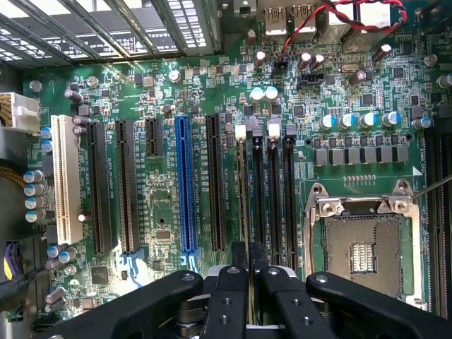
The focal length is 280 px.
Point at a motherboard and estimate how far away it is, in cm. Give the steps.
Pixel: (195, 155)
Edge pixels: (45, 174), (425, 165)
Apparent size = √((425 − 45)² + (174 − 165)²) = 380 px
Real size ≈ 26.4 cm
Depth = focal length × real size ÷ apparent size = 280 × 26.4 ÷ 380 = 19.5 cm
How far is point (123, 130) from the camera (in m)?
0.188
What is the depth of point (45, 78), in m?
0.197
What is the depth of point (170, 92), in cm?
19.3
